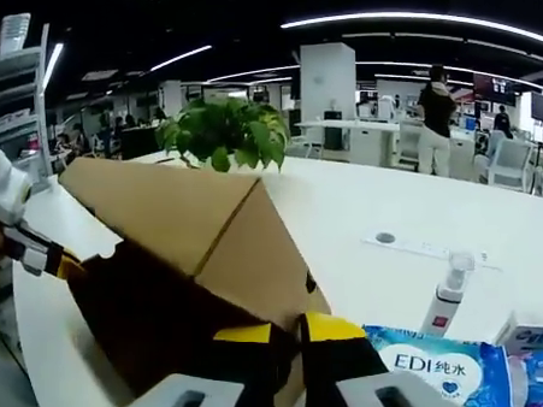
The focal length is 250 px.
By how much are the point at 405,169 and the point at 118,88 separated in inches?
242.43

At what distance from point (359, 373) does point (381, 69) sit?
20.953 ft

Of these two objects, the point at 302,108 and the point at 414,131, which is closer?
the point at 414,131

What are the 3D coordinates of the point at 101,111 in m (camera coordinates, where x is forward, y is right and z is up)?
(4.752, -4.065, 2.151)

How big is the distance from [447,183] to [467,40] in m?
4.68

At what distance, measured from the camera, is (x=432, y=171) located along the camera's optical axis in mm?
2295

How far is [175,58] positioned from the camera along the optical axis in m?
4.70

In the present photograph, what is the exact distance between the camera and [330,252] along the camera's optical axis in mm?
432

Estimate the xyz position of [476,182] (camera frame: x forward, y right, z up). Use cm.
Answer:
(201.8, 213.1, 22.2)

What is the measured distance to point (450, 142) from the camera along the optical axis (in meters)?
2.16

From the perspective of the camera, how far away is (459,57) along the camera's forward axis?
3732 mm

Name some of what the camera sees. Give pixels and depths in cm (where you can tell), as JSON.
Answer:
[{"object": "box", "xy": [173, 237]}, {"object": "little white carton", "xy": [533, 334]}, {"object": "soft blue wipes pack", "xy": [444, 370], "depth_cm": 15.1}, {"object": "small spray bottle", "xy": [450, 292], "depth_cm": 18.4}]

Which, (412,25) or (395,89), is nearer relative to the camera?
(412,25)

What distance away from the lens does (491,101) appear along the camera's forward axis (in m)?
1.86

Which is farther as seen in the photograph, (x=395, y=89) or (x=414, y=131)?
(x=395, y=89)

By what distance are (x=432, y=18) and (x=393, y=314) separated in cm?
437.7

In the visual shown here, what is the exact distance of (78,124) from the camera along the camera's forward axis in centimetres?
436.0

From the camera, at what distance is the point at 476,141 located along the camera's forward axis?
2.11 metres
